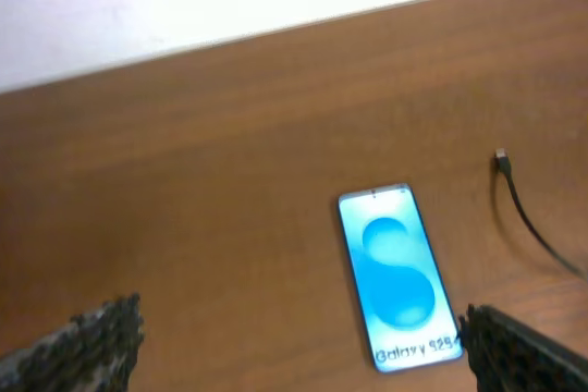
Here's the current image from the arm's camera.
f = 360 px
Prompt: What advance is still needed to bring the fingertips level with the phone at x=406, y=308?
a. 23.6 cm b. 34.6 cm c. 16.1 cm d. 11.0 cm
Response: c

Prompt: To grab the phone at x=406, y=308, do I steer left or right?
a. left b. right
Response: b

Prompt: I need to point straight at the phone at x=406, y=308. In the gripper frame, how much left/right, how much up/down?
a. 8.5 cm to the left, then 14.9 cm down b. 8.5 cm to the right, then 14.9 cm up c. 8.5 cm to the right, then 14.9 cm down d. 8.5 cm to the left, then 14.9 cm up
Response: c

